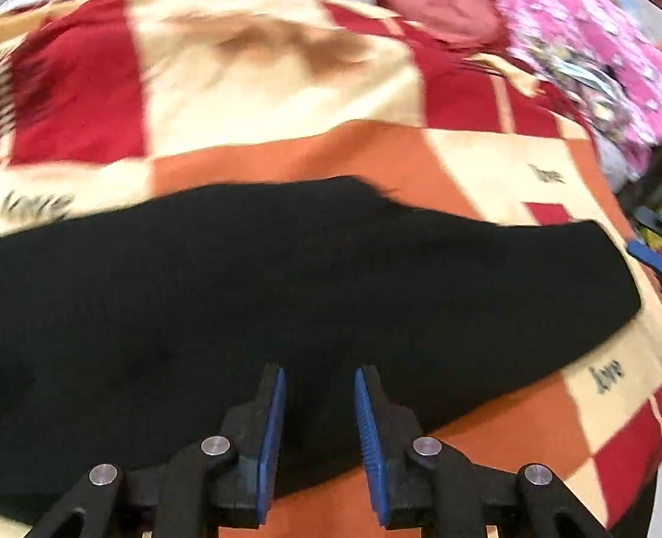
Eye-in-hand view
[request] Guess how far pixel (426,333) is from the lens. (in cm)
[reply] 18.7
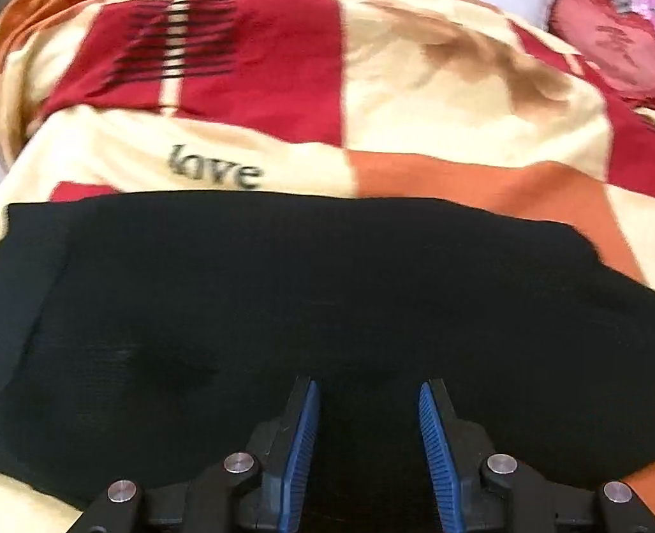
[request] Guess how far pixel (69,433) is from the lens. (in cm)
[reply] 10.5
